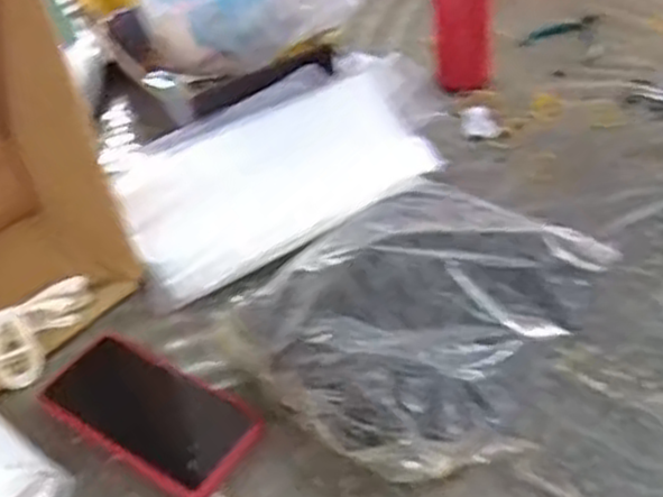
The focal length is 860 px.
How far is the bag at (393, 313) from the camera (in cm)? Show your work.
Endpoints: (232, 297), (524, 446)
Actual size ~ 25.3 cm
Size in pixels = sqrt((524 - 232)**2 + (446 - 297)**2) = 328 px
Distance = focal length * actual size / size in pixels = 860 * 25.3 / 328 = 66.3 cm
